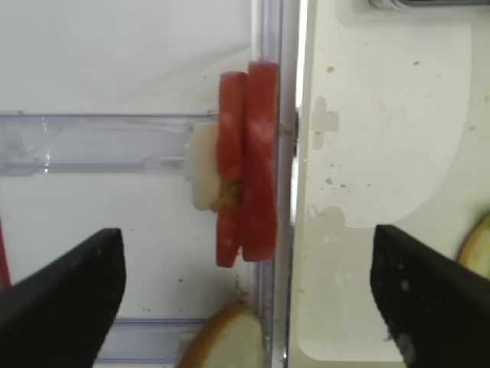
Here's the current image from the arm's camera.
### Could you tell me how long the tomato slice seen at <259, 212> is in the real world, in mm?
It measures roughly 87 millimeters.

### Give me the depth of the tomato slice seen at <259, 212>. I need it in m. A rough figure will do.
The tomato slice seen at <259, 212> sits about 0.16 meters away.

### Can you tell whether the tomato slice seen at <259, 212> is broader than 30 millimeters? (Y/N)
N.

